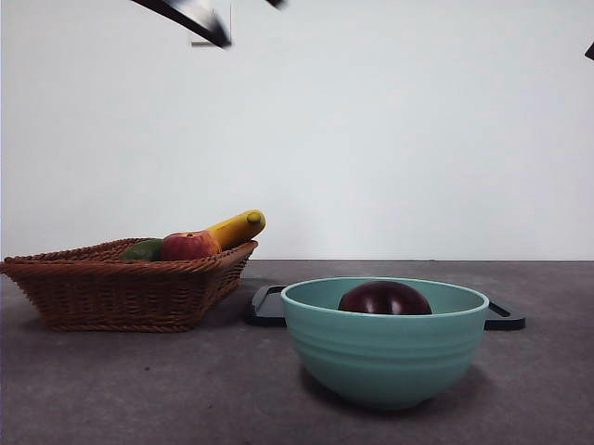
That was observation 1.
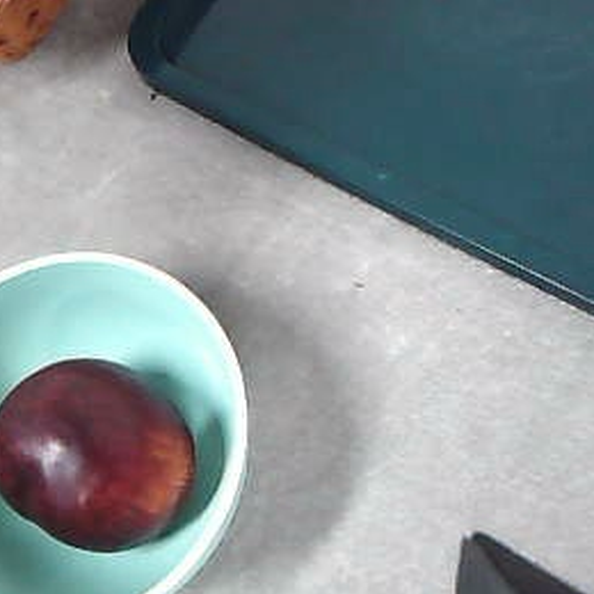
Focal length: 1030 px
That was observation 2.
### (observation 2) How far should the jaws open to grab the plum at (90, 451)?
About 64 millimetres.

